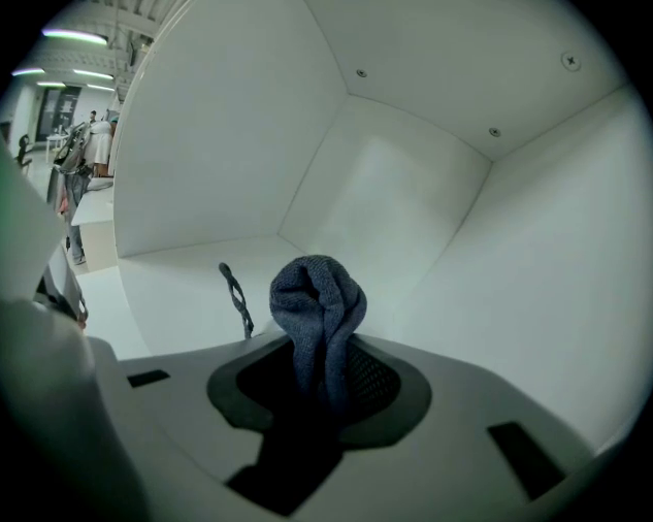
Q: How far away from the viewer does the dark blue knitted cloth @ 318,304 sit? Report lengths in millimetres. Roughly is fine.
A: Roughly 95 mm.
Q: How far away from the viewer does the spot at pixel 465,316 sit? Report lengths in millimetres. Roughly is fine.
A: Roughly 100 mm.
Q: How far away from the viewer does the spot at pixel 219,351 sit? Report lengths in millimetres. Roughly is fine.
A: Roughly 62 mm.
Q: How far away from the viewer does the spot at pixel 315,224 sit? Report lengths in millimetres. Roughly is fine.
A: Roughly 261 mm.
Q: How far away from the viewer does the spot at pixel 189,241 sit? Report lengths in millimetres. Roughly is fine.
A: Roughly 158 mm.
